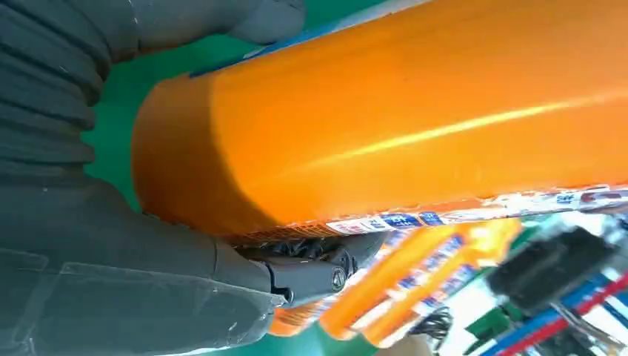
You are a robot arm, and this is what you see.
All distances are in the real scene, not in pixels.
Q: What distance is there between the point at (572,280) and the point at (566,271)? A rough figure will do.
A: Approximately 1 in.
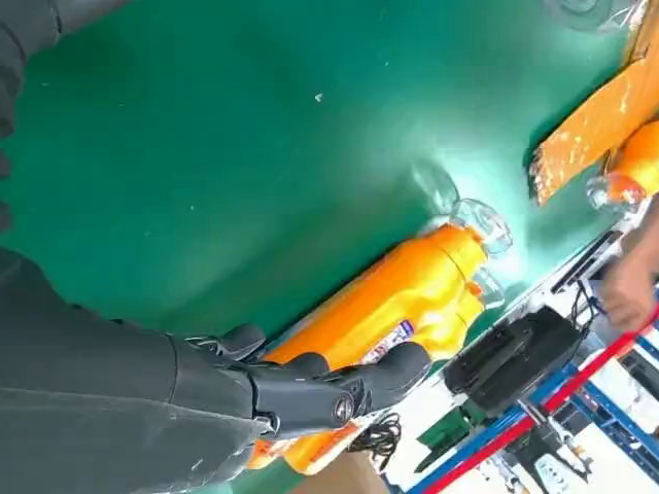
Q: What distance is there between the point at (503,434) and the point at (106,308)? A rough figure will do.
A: Approximately 90 in.
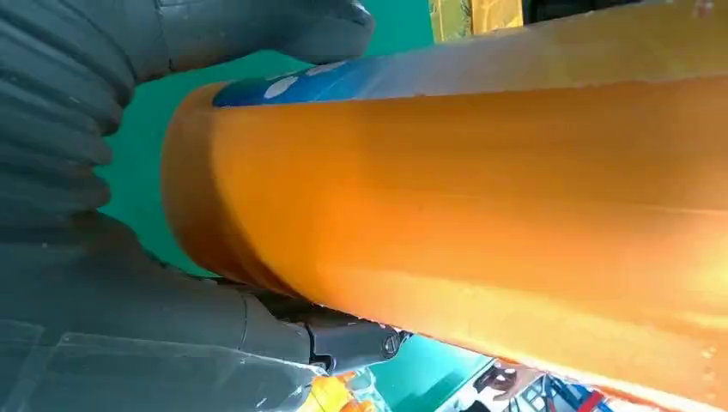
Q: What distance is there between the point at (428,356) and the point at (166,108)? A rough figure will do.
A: Approximately 20 in.
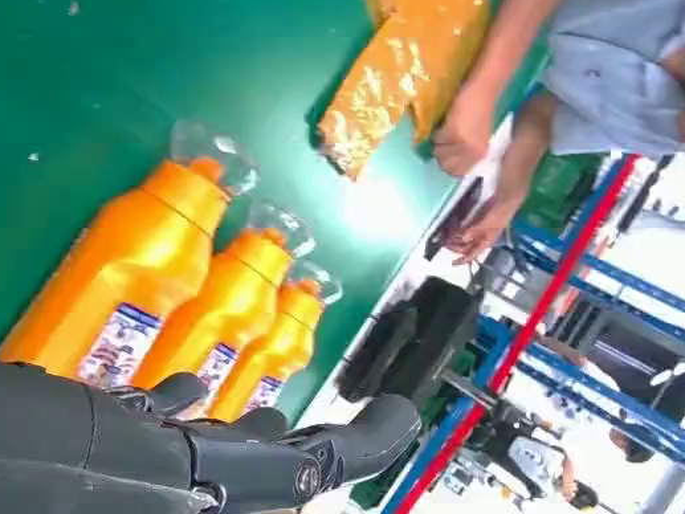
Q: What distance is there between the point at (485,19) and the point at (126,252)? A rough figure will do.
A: Approximately 22 in.
